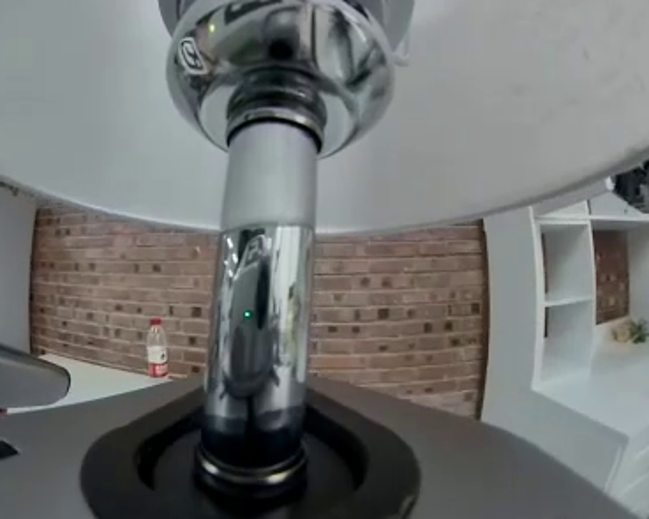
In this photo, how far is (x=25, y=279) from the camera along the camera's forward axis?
805mm

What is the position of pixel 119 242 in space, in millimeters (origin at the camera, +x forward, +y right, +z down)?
(944, -893, -62)

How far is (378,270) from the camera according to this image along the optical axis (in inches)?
39.94

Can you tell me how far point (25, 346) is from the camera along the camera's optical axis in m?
0.780

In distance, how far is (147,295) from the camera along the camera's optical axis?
3.096 ft

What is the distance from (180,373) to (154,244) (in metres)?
0.552

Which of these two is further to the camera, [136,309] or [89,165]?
[136,309]

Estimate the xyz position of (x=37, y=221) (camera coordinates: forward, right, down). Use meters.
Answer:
(0.905, -1.517, -0.180)

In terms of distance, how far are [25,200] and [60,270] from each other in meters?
0.424

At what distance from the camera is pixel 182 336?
3.107 feet

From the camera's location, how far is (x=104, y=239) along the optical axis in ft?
3.079

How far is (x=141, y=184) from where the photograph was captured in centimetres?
10.5

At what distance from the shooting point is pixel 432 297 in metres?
1.024

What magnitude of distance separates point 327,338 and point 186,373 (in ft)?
1.910

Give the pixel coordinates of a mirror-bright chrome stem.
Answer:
(263, 313)

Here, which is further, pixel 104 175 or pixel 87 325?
pixel 87 325

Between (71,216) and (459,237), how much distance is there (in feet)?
5.824
